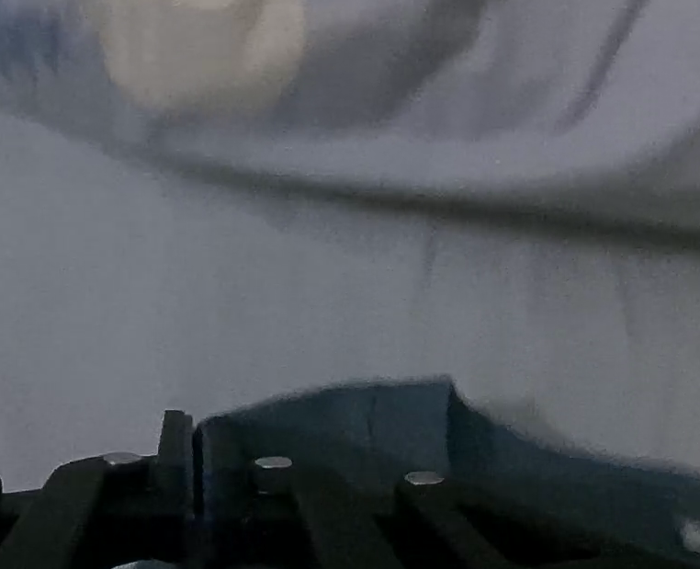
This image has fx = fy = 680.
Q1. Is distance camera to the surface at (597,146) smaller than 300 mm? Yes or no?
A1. Yes.

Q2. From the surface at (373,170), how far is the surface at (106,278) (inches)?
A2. 4.1 in.

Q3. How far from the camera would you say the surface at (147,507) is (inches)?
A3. 3.5 in.

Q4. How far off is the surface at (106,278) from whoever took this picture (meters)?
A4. 0.240 m.

